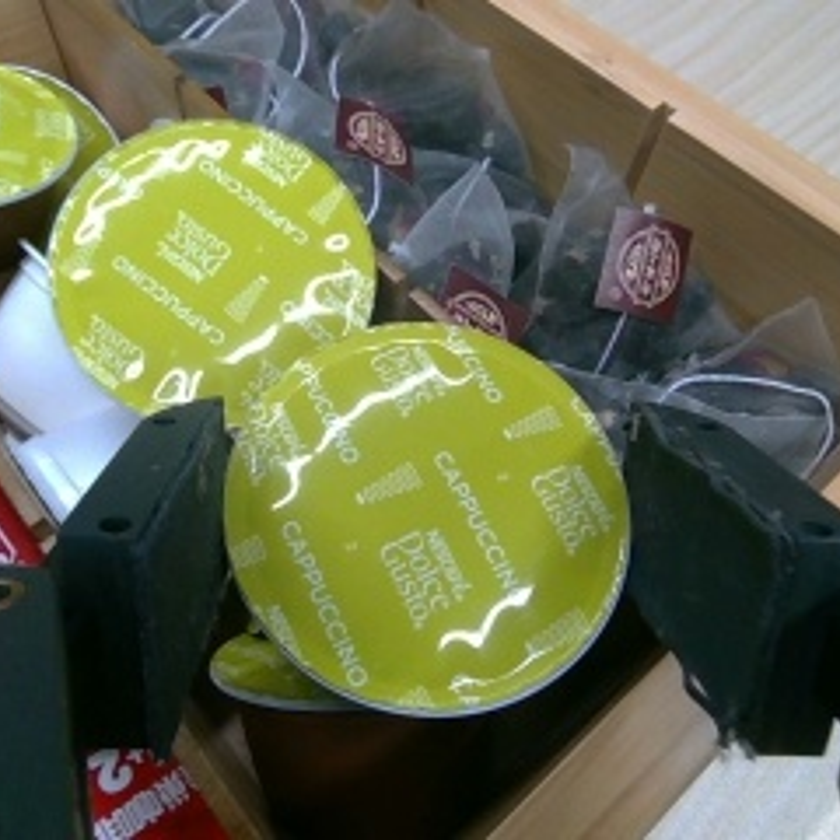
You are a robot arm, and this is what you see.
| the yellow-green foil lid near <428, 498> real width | 4.5 cm. |
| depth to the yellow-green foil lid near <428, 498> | 8.5 cm. |
